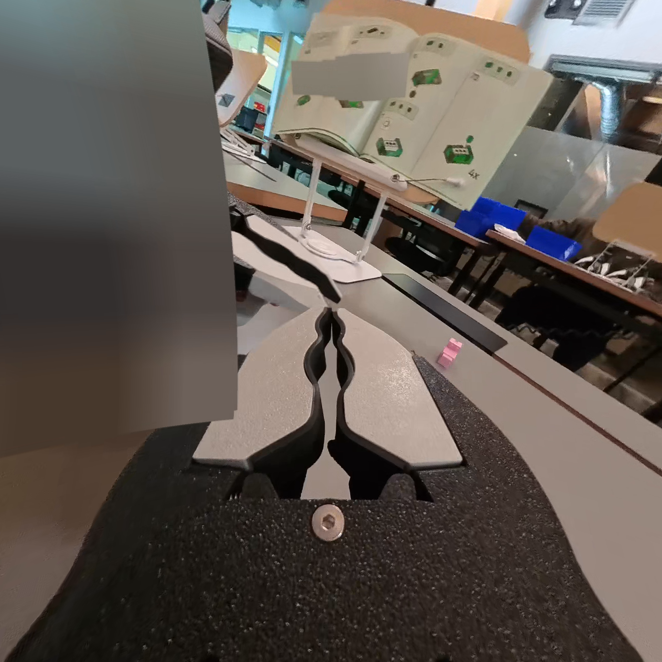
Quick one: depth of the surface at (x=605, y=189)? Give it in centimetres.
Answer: 275.6
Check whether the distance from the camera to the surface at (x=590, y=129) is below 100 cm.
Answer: nope
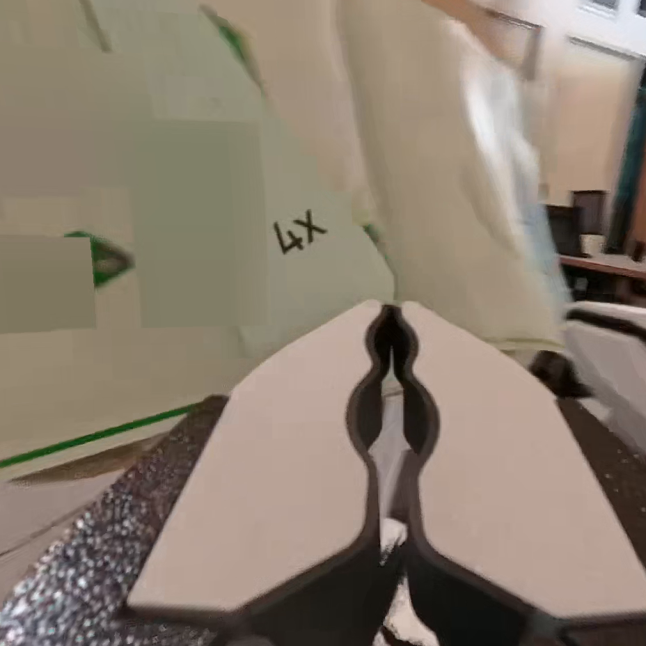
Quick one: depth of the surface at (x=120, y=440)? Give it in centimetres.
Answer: 18.1
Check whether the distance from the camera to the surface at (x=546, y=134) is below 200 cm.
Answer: nope
